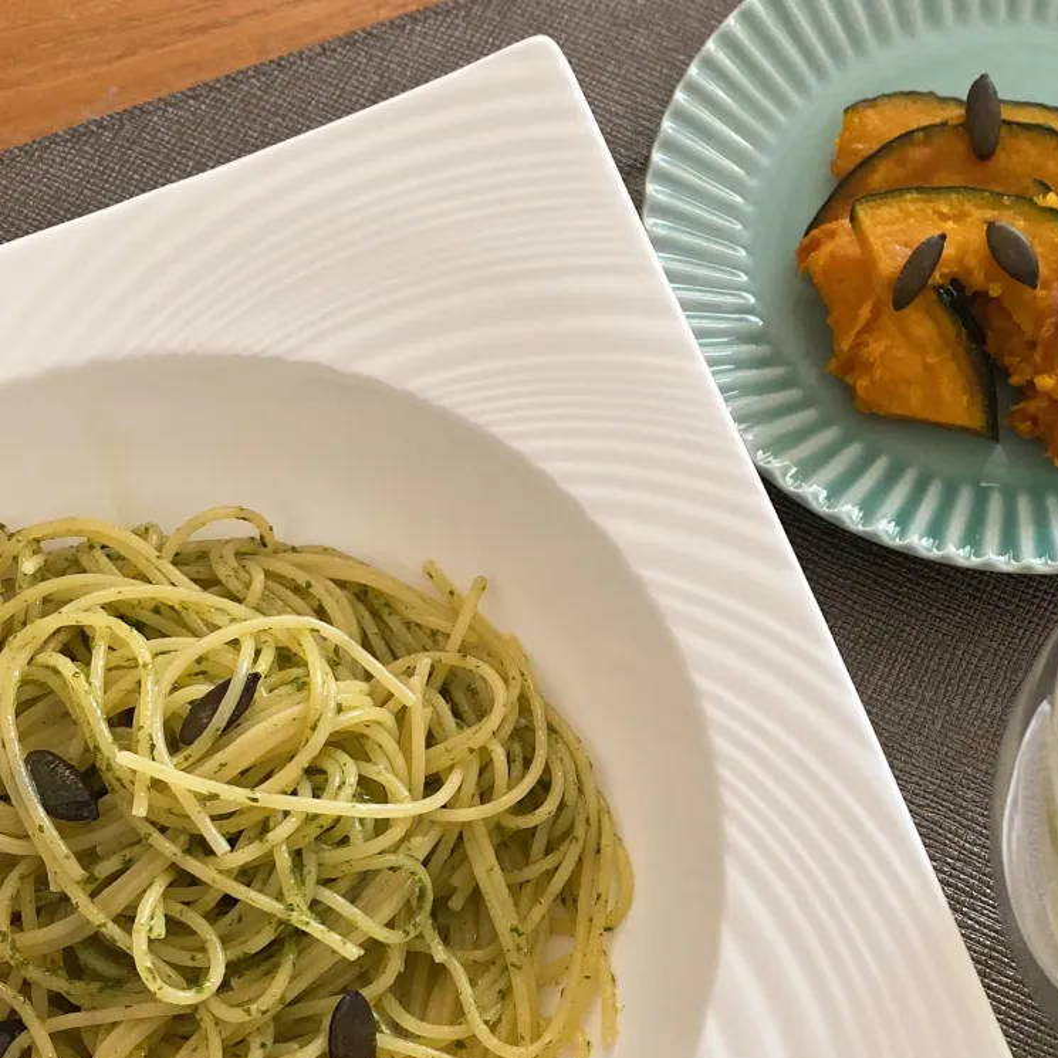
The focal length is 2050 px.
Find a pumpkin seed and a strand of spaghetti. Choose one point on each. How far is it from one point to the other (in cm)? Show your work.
Pumpkin seed: at (352, 1041), depth ≈ 30.6 cm
Strand of spaghetti: at (294, 801), depth ≈ 30.8 cm
Gap across the image ≈ 3.7 cm
Depth gap = 30.8 − 30.6 = 0.2 cm
Straight-line distance = √(gap across the image² + depth gap²) = √(3.7² + 0.2²) = 3.7 cm
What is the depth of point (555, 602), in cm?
33.5
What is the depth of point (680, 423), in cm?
31.8
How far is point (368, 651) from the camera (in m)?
0.34
